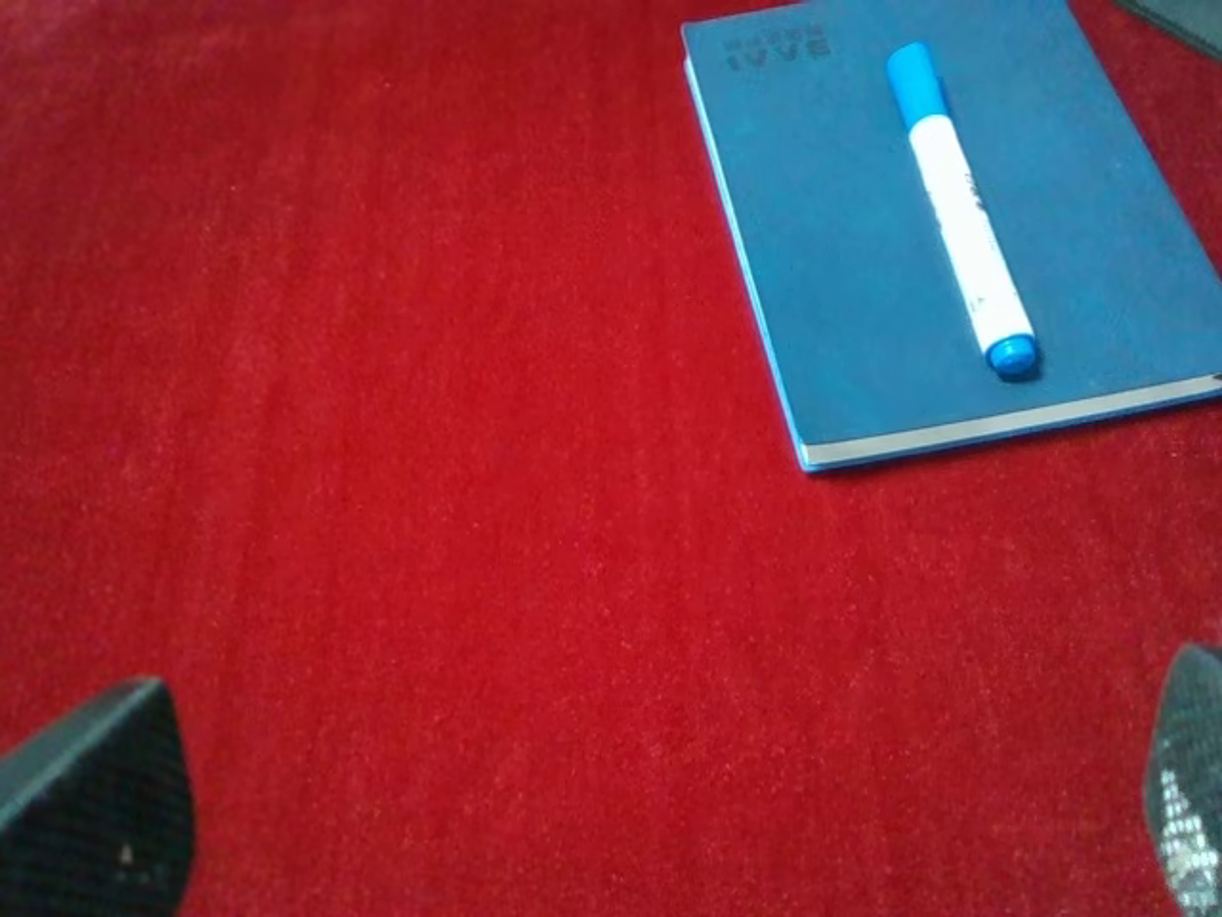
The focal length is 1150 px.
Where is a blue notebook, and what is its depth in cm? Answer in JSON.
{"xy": [842, 308], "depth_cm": 40.1}
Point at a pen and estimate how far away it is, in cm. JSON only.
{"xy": [959, 211], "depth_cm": 39.9}
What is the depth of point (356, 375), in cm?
41.8
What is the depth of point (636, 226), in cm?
44.3
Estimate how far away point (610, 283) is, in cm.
43.1
